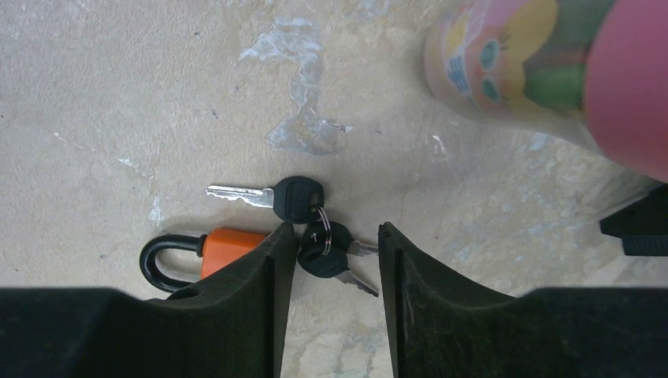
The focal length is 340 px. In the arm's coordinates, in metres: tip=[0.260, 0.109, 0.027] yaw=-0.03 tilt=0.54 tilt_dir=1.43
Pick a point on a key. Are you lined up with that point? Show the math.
Key: at (293, 202)
Spot straight below the gripper: (334, 211)
Gap right in the image ≈ -0.019 m
Gap up in the image ≈ 0.007 m
Image right, in the arm's axes = (cos(yaw), sin(yaw)) = (cos(-0.03), sin(-0.03)) = (1.000, -0.030)
Image up, in the arm's axes = (-sin(yaw), cos(yaw)) = (0.030, 1.000)
Move = gap right × image right + gap up × image up = -0.019 × (1.000, -0.030) + 0.007 × (0.030, 1.000) = (-0.019, 0.008) m
Goal = tip + move = (0.260, 0.109) + (-0.019, 0.008) = (0.241, 0.117) m
Distance to move = √((-0.019)² + 0.008²) = 0.021 m
Lined up (within 0.02 m)? 0.021 ≥ 0.02, so no
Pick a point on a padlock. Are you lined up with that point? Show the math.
Padlock: at (221, 246)
Spot straight below the gripper: (334, 211)
Gap right in the image ≈ -0.051 m
Gap up in the image ≈ -0.010 m
Image right, in the arm's axes = (cos(yaw), sin(yaw)) = (cos(-0.03), sin(-0.03)) = (1.000, -0.030)
Image up, in the arm's axes = (-sin(yaw), cos(yaw)) = (0.030, 1.000)
Move = gap right × image right + gap up × image up = -0.051 × (1.000, -0.030) + (-0.010) × (0.030, 1.000) = (-0.051, -0.008) m
Goal = tip + move = (0.260, 0.109) + (-0.051, -0.008) = (0.209, 0.101) m
Distance to move = √((-0.051)² + (-0.008)²) = 0.052 m
Lined up (within 0.02 m)? 0.052 ≥ 0.02, so no
